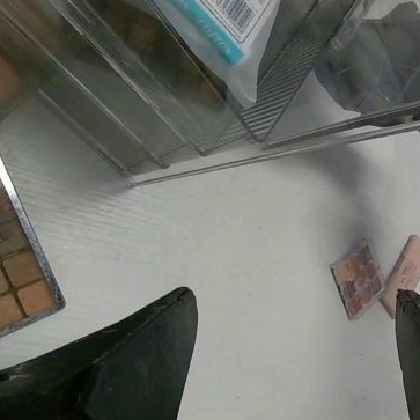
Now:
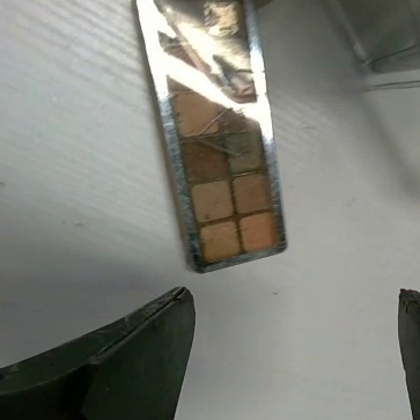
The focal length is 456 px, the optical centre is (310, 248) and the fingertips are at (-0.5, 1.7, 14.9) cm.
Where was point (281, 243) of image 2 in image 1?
[60, 302]
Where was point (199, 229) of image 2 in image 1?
out of view
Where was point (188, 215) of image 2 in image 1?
out of view
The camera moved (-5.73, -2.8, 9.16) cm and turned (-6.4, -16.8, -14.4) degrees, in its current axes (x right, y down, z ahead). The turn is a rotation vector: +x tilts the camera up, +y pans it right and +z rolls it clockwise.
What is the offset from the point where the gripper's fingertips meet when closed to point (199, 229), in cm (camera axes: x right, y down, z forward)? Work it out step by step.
In image 1: out of view, so can't triangulate
Depth: about 22.8 cm
Right of the camera = (x - centre x) * depth / focal length = (199 - 310) * 22.8 / 456 = -5.6 cm
Down from the camera = (y - centre y) * depth / focal length = (229 - 248) * 22.8 / 456 = -0.9 cm
Offset = (right, down, depth) - fingertips = (-5.6, -0.9, 22.8) - (-0.5, 1.7, 14.9) = (-5.1, -2.6, 7.9) cm
Would closing now pinch that exact spot? no
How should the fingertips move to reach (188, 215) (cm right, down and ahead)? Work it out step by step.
In image 1: out of view, so can't triangulate
Depth: about 22.1 cm
Right of the camera = (x - centre x) * depth / focal length = (188 - 310) * 22.1 / 456 = -5.9 cm
Down from the camera = (y - centre y) * depth / focal length = (215 - 248) * 22.1 / 456 = -1.6 cm
Offset = (right, down, depth) - fingertips = (-5.9, -1.6, 22.1) - (-0.5, 1.7, 14.9) = (-5.4, -3.3, 7.2) cm
Would closing now pinch that exact spot? no
